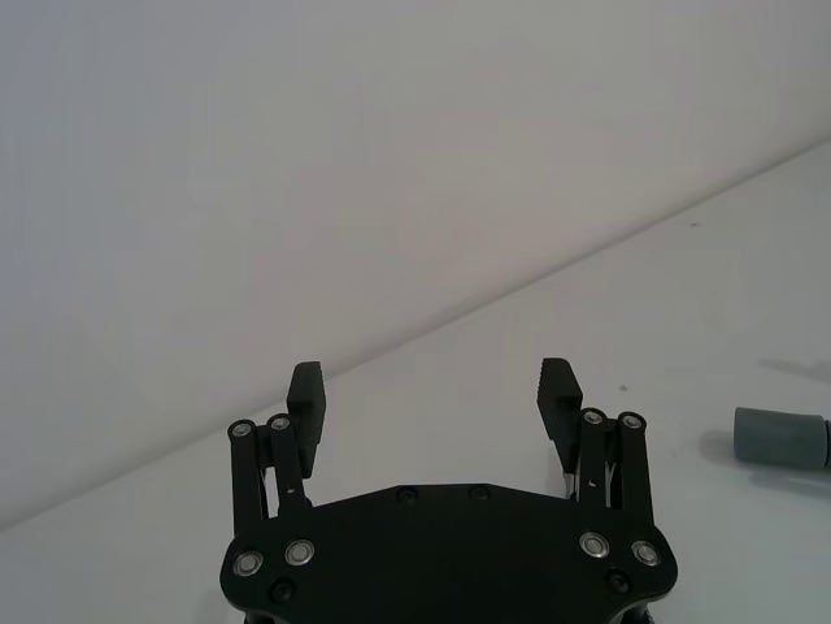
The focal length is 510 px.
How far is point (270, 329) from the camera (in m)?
0.413
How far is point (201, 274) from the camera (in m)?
0.372
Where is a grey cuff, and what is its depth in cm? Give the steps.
Pixel: (779, 438)
Opposite edges: (780, 467), (785, 412)
Apparent span = sqrt((785 - 780)^2 + (467 - 412)^2) = 55 px
Physical span: about 2.8 cm
Depth = focal length * physical span / apparent span = 510 * 2.8 / 55 = 26.0 cm
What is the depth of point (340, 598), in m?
0.087
